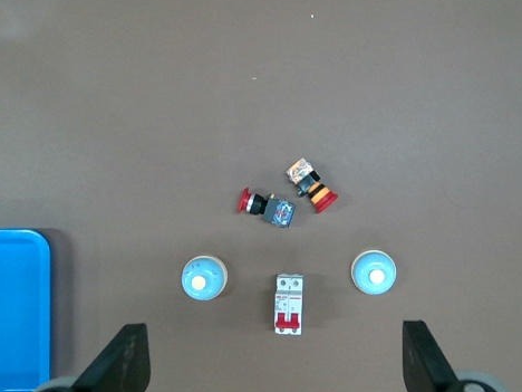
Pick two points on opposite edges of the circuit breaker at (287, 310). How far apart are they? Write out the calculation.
Real size ~ 7.7 cm
Opposite edges: (287, 334), (289, 275)
Apparent size = sqrt((289 - 287)**2 + (334 - 275)**2) = 59 px
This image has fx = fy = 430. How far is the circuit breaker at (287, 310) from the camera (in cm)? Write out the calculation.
Depth = focal length * real size / apparent size = 430 * 7.7 / 59 = 56.1 cm
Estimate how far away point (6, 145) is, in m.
0.645
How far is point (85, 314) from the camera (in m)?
0.636
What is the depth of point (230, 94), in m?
0.642
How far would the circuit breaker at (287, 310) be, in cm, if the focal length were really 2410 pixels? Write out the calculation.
Depth = focal length * real size / apparent size = 2410 * 7.7 / 59 = 314.5 cm
